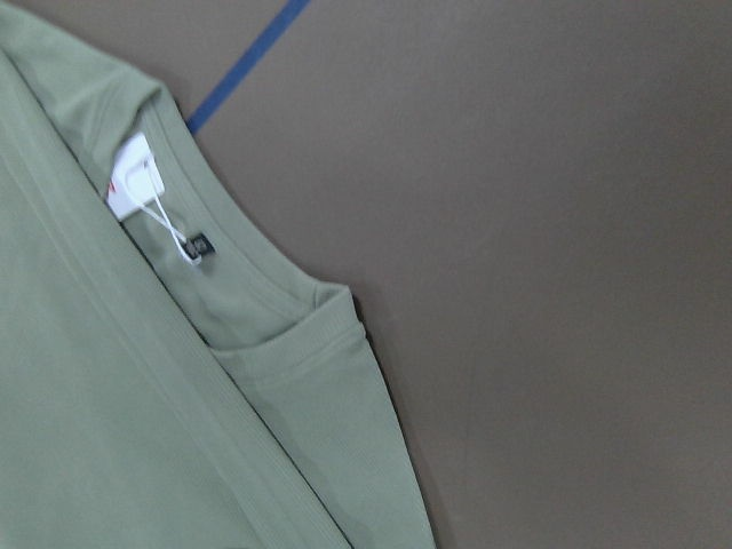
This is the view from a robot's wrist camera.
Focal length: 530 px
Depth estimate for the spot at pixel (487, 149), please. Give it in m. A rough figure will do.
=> 0.25 meters
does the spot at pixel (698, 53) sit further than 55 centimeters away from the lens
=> No
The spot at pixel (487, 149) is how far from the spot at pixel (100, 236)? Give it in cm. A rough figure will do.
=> 23 centimeters
